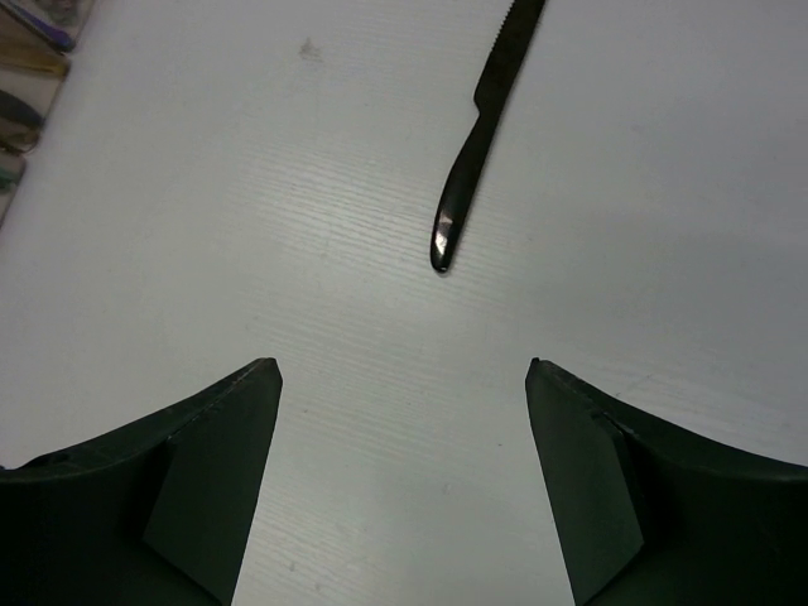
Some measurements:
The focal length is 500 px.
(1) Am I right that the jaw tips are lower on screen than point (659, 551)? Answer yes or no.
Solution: no
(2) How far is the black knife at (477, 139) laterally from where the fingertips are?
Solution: 4.2 cm right
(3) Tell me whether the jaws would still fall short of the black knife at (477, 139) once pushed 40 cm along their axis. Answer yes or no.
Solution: no
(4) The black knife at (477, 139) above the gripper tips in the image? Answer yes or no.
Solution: yes
